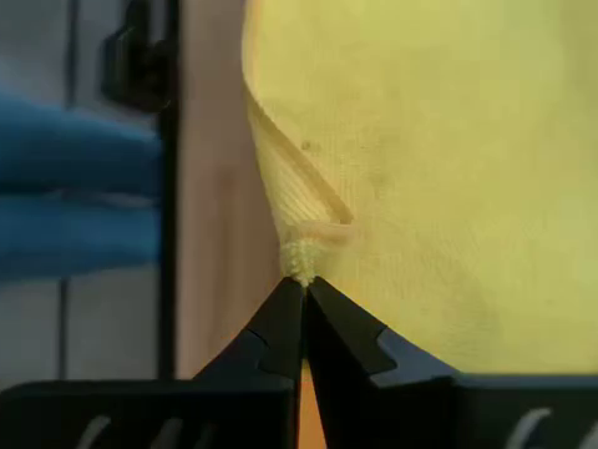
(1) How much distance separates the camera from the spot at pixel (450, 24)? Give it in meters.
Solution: 0.195 m
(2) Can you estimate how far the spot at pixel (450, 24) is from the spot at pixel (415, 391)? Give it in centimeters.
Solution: 19.5 cm
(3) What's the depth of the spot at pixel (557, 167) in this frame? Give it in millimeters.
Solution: 182 mm
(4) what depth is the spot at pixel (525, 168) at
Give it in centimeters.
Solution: 18.3 cm
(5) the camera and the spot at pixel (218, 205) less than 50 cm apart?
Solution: yes
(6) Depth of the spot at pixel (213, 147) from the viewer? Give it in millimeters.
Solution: 283 mm
